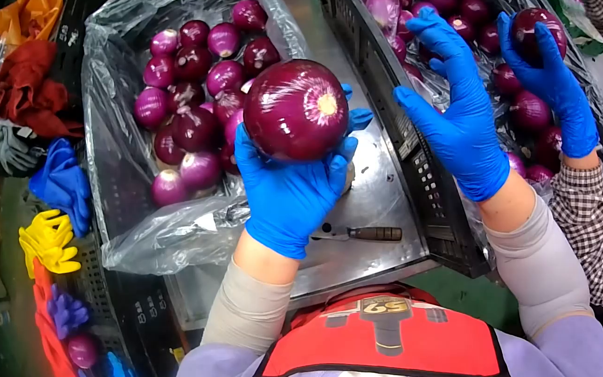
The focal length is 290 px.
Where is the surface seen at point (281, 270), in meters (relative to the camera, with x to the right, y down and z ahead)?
(-0.022, 0.088, 0.301)

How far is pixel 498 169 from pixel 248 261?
0.266m

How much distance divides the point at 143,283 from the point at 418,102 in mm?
596

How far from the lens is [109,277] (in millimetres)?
437

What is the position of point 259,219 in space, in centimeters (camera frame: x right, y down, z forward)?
(-4.3, 3.1, 28.5)

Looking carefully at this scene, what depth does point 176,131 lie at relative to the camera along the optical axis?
1.499 ft

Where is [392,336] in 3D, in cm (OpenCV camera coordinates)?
(8.3, 13.3, 22.8)

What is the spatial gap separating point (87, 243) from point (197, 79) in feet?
1.349

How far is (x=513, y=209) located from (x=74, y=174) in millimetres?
689

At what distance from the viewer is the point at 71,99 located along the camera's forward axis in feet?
1.408

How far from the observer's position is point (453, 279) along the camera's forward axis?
4.471 ft

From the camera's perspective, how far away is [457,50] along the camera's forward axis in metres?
0.185

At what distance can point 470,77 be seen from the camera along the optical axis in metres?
0.193

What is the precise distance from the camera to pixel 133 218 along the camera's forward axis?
1.525 ft

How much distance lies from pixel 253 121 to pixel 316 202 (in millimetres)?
105

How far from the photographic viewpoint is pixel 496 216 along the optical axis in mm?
224

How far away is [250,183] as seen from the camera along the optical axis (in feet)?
0.881

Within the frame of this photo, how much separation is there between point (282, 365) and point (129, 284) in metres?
0.426
